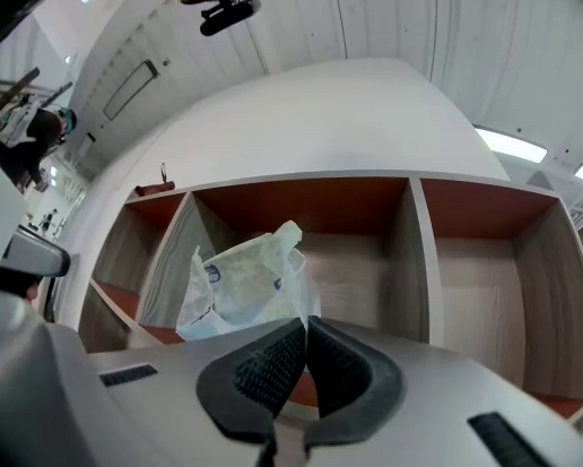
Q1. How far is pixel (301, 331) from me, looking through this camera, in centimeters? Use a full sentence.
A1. The estimated depth of pixel (301, 331) from the camera is 9.9 cm.

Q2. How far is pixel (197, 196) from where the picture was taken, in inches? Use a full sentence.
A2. The distance between the lens and pixel (197, 196) is 10.4 in.

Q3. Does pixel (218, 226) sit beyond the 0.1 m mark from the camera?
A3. Yes.

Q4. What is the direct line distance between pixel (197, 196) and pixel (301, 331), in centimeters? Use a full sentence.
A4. The distance from pixel (197, 196) to pixel (301, 331) is 26.2 cm.

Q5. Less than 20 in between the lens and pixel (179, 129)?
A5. No.

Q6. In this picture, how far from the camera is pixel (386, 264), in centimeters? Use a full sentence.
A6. From where the picture was taken, pixel (386, 264) is about 24.4 cm away.

